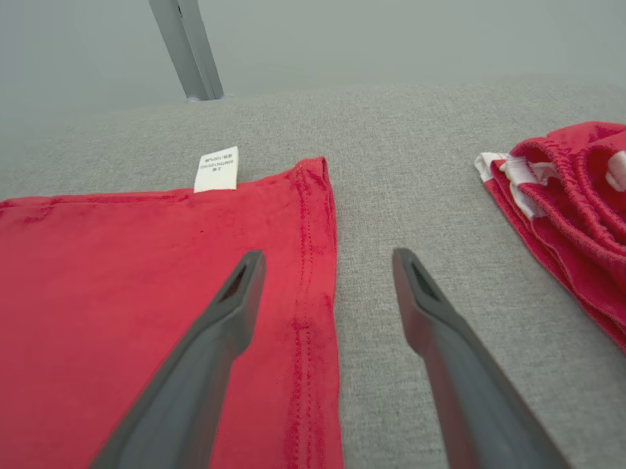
width of the label at (216, 176) in scene	25 mm.
the label at (216, 176) depth from viewpoint	199 mm.
the red cloth at (59, 285) distance from the label at (216, 176)	103 mm.
lens-to-red cloth at (59, 285) distance	168 mm.
